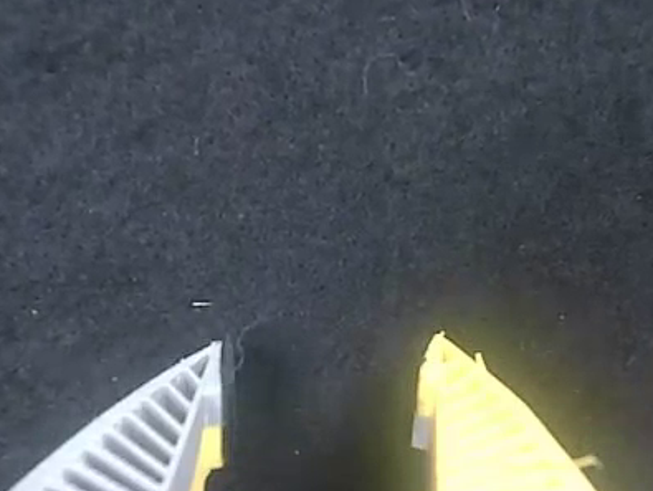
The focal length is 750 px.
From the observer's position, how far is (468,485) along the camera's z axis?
93mm

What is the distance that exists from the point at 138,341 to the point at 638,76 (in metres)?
0.10

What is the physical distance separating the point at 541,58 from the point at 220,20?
0.06m

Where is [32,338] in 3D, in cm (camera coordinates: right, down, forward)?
(-4.9, 1.5, 12.3)

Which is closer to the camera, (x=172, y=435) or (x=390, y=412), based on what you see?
(x=172, y=435)

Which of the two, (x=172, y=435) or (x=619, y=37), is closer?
(x=172, y=435)

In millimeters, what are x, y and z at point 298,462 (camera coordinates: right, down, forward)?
(-5, 39, 134)

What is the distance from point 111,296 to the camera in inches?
4.92

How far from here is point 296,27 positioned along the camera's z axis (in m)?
0.13

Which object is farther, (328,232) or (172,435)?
(328,232)

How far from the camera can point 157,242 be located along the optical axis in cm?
12.6

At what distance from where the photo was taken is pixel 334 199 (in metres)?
0.13

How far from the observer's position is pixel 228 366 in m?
0.13

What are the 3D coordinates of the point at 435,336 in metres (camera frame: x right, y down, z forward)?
(0.020, 0.016, 0.136)

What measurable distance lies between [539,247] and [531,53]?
35 millimetres

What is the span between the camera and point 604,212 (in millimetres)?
143

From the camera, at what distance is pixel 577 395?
145mm

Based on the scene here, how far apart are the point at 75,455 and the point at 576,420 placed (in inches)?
3.71

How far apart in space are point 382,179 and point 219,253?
0.103 ft

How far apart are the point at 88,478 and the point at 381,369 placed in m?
0.06

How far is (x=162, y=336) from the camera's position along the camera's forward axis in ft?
0.42
